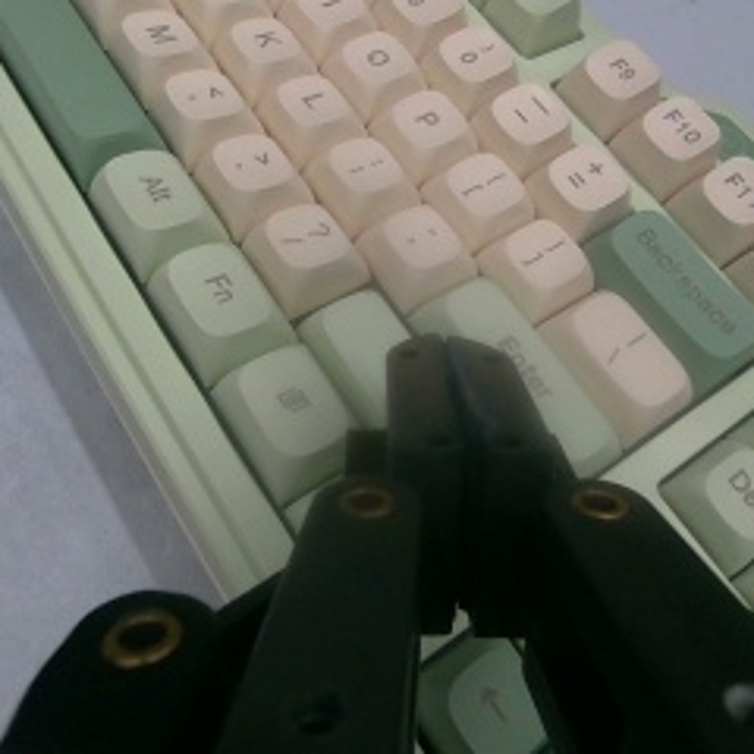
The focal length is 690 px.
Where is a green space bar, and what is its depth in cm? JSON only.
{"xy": [64, 73], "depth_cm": 12.9}
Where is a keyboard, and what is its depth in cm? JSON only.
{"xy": [309, 180], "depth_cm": 13.2}
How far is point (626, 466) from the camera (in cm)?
11.9
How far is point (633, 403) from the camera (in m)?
0.118
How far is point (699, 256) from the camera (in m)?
0.131
